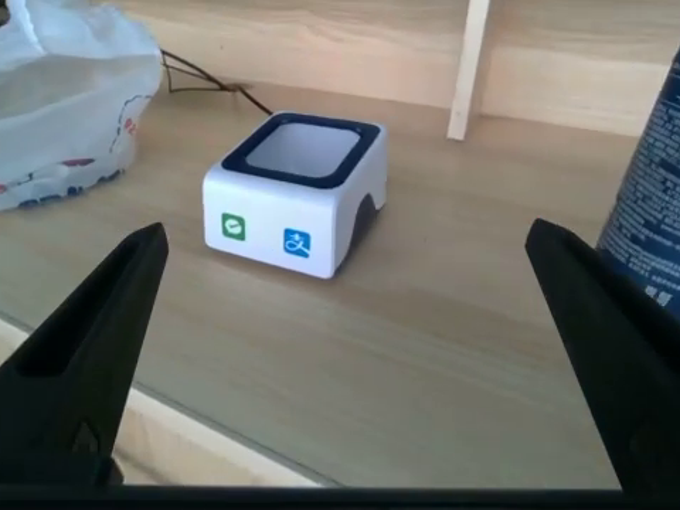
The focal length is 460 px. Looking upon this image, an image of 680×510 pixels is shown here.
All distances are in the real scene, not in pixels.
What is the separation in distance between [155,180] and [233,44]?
358 mm

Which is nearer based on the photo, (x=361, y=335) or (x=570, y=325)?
(x=570, y=325)

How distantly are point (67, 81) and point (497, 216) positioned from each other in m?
0.43

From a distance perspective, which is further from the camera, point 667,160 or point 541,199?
point 541,199

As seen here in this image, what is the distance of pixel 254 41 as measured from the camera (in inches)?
25.01

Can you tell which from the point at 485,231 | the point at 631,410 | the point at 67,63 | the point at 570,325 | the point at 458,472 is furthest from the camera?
the point at 67,63

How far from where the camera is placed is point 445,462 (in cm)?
18.5

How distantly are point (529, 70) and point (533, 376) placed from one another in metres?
0.40

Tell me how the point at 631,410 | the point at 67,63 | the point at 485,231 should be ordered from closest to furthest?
the point at 631,410 < the point at 485,231 < the point at 67,63

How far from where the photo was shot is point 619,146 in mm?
457

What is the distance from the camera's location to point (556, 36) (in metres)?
0.48

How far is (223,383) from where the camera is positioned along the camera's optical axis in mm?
213

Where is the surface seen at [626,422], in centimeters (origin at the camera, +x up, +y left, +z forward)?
(-3.0, -5.1, 8.5)

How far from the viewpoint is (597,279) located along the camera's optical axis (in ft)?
0.33

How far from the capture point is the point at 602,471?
0.18 metres

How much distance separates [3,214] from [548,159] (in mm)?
462

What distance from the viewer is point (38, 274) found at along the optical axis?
288 mm

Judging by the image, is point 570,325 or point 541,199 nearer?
point 570,325

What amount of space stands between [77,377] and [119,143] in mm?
378

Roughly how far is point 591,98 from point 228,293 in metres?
0.43

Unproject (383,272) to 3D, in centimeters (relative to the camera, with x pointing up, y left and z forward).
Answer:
(-1.1, -2.5, 28.4)

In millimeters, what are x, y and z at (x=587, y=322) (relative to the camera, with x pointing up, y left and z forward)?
(-14, -51, 98)

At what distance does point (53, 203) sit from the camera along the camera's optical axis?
0.35 metres
